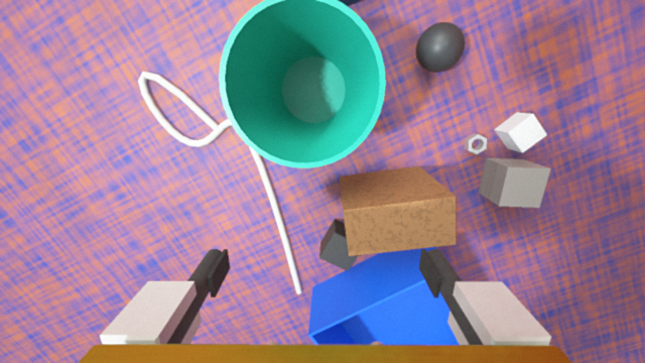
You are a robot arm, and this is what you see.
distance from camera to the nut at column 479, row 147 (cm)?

25.8 cm

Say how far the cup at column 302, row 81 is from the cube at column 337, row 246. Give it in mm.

155 mm

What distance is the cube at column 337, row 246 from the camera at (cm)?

26.2 cm

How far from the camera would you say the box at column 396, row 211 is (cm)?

19.1 cm

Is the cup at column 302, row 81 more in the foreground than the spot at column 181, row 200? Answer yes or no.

Yes

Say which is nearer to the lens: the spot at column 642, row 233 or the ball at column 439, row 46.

The ball at column 439, row 46

